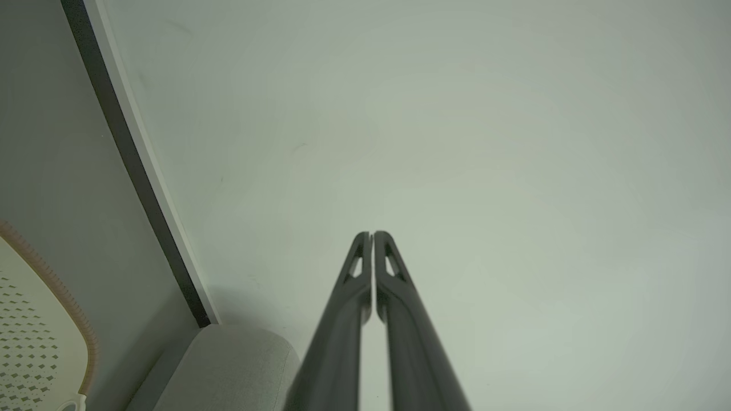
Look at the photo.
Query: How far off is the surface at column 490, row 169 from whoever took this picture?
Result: 0.587 metres
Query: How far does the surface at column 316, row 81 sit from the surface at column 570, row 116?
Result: 0.492 metres
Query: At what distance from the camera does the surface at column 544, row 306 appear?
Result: 0.797 metres
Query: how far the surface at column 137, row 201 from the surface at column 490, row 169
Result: 0.777 metres
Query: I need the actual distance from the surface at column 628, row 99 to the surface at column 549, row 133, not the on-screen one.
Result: 0.156 metres
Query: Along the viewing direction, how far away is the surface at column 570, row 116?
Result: 0.530 metres
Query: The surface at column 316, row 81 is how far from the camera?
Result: 0.497 metres
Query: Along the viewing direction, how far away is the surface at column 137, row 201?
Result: 0.604 metres
